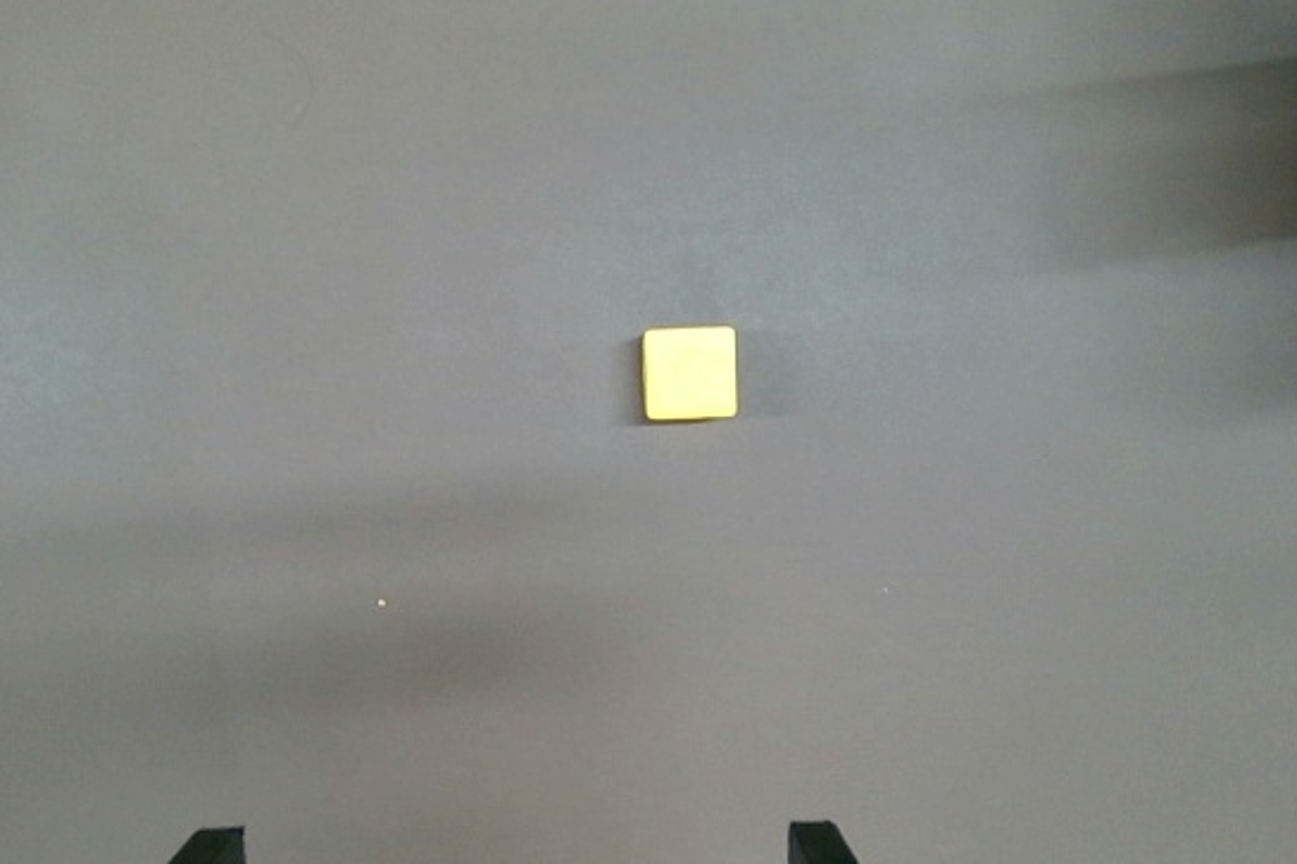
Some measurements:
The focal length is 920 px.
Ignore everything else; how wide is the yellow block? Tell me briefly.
roughly 0.050 m
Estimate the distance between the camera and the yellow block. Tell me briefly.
Estimated at 0.500 m.
